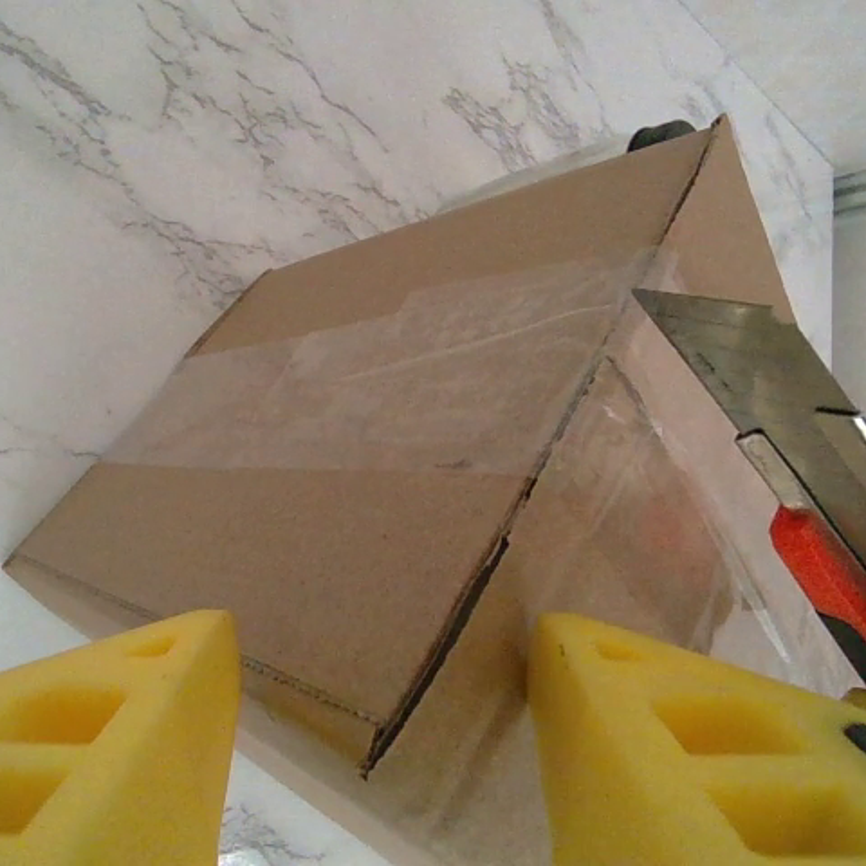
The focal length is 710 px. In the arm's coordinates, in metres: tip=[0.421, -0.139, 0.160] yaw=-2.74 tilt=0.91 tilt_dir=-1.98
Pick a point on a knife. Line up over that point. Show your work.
Knife: pixel (740, 370)
Going straight down, the gripper lands at: (383, 650)
Gap right in the image: about 0.036 m
Gap up in the image: about 0.038 m
Image right, in the arm's axes = (cos(yaw), sin(yaw)) = (cos(-2.74), sin(-2.74)) = (-0.920, -0.391)
Image up, in the arm's axes = (-sin(yaw), cos(yaw)) = (0.391, -0.920)
Move = gap right * image right + gap up * image up = 0.036 * (-0.920, -0.391) + 0.038 * (0.391, -0.920) = (-0.018, -0.049) m
Goal = tip + move = (0.421, -0.139) + (-0.018, -0.049) = (0.403, -0.188) m
Distance to move = sqrt((-0.018)^2 + (-0.049)^2) = 0.052 m
Lined up to begin with (within 0.02 m)? 0.052 >= 0.02, so no
